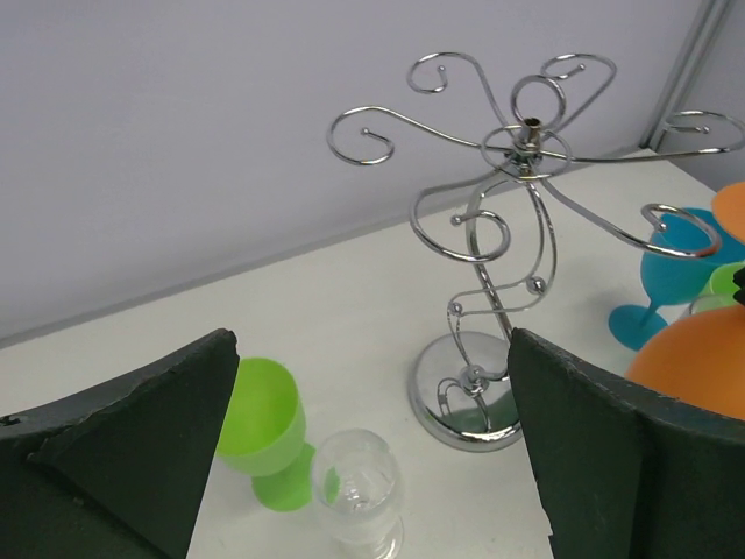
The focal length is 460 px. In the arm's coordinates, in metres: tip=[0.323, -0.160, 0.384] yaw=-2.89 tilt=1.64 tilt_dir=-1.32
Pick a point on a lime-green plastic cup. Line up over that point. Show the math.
Lime-green plastic cup: pixel (260, 398)
Spot straight below the gripper: (384, 538)
Gap right in the image ≈ -0.112 m
Gap up in the image ≈ 0.118 m
Image right, in the arm's axes = (cos(yaw), sin(yaw)) = (cos(-2.89), sin(-2.89)) = (-0.969, -0.249)
Image up, in the arm's axes = (-sin(yaw), cos(yaw)) = (0.249, -0.969)
Move = gap right × image right + gap up × image up = -0.112 × (-0.969, -0.249) + 0.118 × (0.249, -0.969) = (0.138, -0.086) m
New position = tip + move = (0.323, -0.160) + (0.138, -0.086) = (0.461, -0.246) m
Length of the move = √(0.138² + (-0.086)²) = 0.163 m
Lined up already (within 0.02 m)? 0.163 ≥ 0.02, so no
